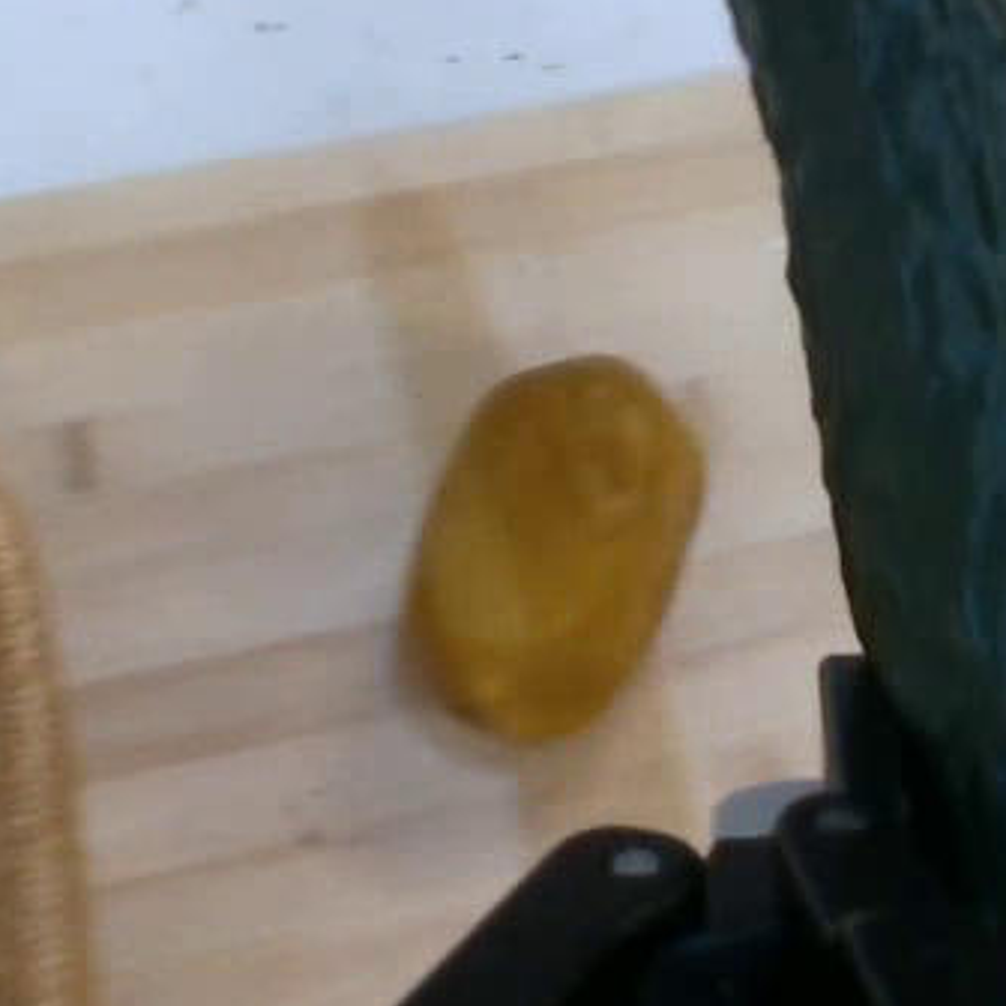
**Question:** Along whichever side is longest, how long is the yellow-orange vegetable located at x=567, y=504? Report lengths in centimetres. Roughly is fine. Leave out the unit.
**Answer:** 9

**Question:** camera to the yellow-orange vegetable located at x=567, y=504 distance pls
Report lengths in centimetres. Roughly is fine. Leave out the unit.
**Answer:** 39

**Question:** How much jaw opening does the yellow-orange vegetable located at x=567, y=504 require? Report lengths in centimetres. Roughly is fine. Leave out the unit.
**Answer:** 6

